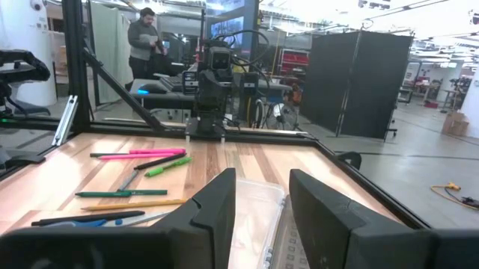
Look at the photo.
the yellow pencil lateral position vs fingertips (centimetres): left: 14.3
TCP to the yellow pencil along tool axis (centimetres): 25.6
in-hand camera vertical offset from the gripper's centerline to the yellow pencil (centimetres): down: 19.9
